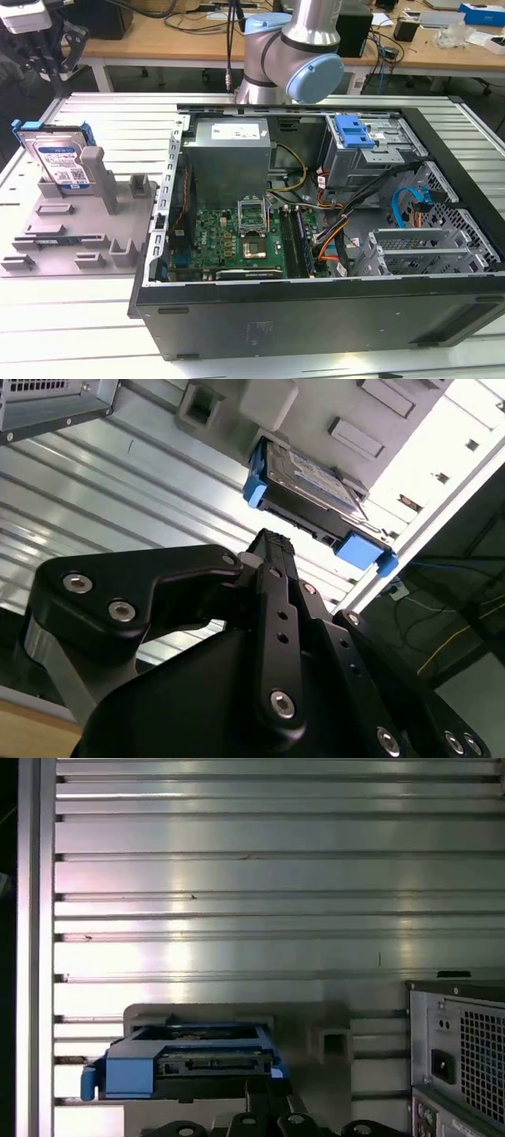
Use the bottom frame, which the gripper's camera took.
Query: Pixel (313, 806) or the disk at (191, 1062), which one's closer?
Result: The disk at (191, 1062)
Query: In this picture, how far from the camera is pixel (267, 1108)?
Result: 0.129 metres
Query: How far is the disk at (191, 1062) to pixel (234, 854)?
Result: 0.231 metres
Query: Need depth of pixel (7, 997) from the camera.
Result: 1.161 metres
